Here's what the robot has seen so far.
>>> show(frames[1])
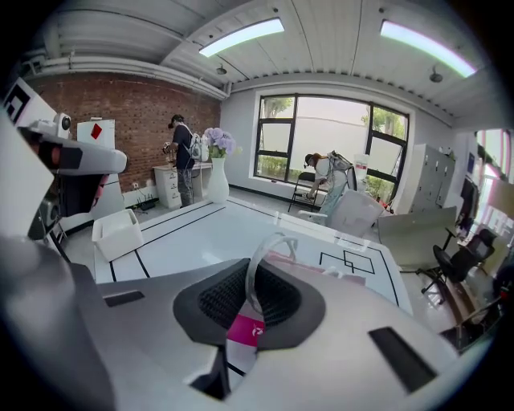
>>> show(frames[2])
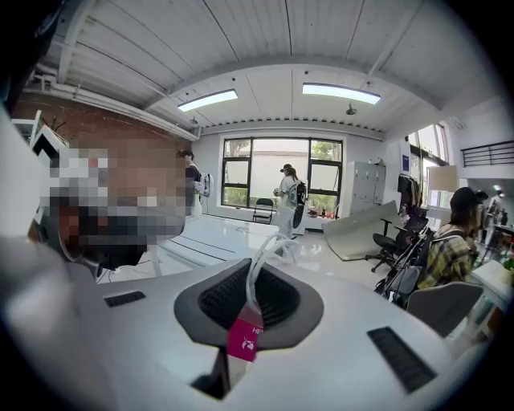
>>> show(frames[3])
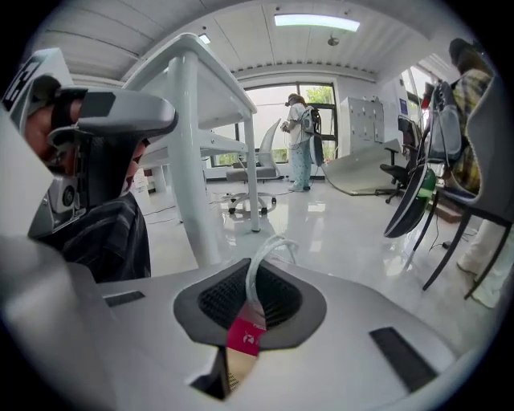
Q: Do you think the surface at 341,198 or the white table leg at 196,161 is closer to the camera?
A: the white table leg at 196,161
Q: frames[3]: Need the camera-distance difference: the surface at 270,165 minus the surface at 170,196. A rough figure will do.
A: approximately -0.9 metres
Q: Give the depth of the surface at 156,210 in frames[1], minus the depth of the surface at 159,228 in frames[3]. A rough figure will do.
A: 1.0 metres
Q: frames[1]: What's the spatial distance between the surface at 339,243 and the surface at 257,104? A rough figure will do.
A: approximately 3.3 metres
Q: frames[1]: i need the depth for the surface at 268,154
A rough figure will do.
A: approximately 3.0 metres
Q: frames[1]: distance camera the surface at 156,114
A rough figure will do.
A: approximately 1.7 metres
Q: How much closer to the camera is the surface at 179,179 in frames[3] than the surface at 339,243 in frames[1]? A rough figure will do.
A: 0.1 metres
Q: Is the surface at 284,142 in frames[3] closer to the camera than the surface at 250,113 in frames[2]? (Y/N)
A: N
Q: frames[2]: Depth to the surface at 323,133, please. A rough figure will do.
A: approximately 2.7 metres
